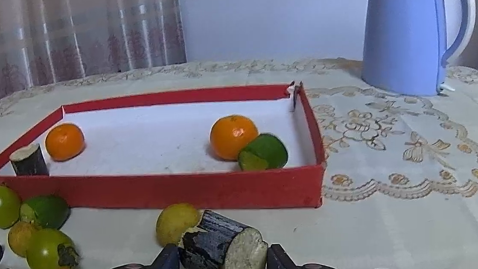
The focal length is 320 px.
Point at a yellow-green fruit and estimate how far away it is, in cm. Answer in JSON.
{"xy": [179, 217], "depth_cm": 18.7}
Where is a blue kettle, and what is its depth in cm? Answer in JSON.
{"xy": [407, 55], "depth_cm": 40.4}
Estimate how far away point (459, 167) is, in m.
0.242
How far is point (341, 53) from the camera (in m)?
1.007
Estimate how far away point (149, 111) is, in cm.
38.1
